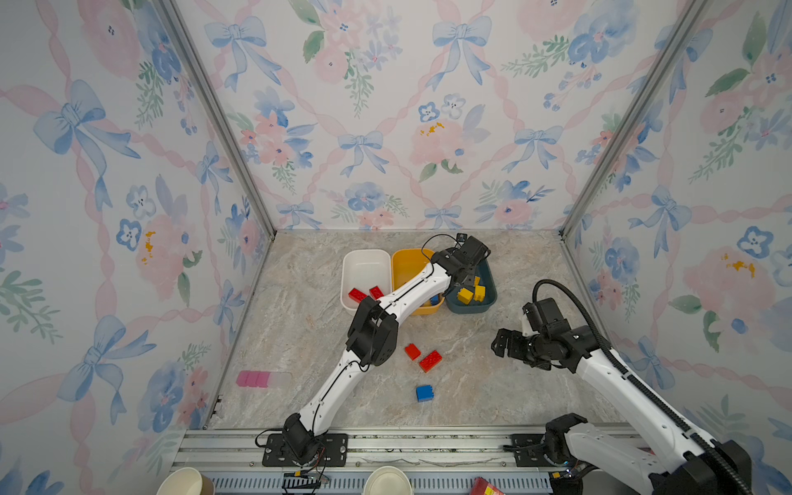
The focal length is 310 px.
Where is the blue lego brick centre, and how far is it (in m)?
(425, 392), 0.844 m
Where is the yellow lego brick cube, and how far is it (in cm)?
(465, 296), 101.2 cm
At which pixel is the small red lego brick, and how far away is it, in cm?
(413, 352), 91.3 cm
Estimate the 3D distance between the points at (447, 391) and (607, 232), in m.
0.75
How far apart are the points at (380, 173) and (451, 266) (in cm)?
51.7
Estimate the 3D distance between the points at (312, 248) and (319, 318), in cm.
31.2
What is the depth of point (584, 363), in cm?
53.5
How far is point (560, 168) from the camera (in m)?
1.05
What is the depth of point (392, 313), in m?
0.61
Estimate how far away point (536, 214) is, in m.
1.21
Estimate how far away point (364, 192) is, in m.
1.13
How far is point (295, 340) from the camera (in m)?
0.94
